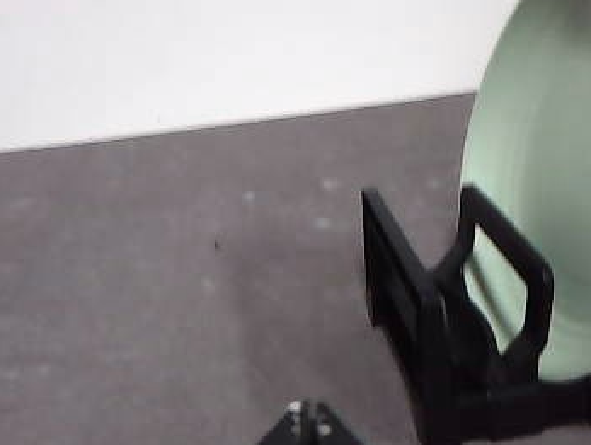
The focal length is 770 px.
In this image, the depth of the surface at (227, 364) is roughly 405 mm.
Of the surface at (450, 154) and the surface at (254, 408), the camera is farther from the surface at (450, 154).
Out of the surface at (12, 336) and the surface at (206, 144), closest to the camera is the surface at (12, 336).
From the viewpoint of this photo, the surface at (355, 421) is 353 mm away.
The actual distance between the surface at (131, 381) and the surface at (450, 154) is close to 357 mm.
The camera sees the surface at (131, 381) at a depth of 398 mm.
